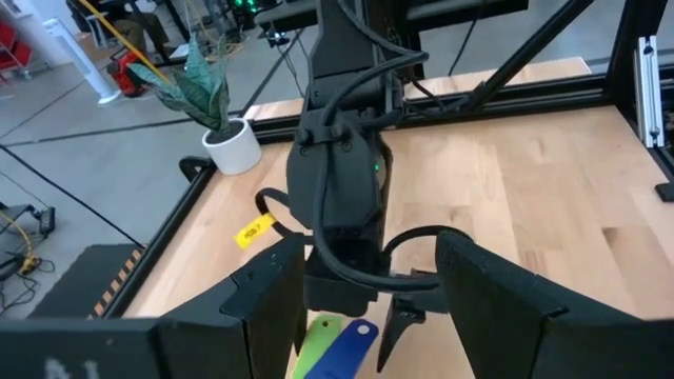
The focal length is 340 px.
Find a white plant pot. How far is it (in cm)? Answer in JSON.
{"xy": [235, 153], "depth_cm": 66.2}
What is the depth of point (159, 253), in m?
0.572
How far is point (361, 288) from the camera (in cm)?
23.8
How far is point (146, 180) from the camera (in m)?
2.583
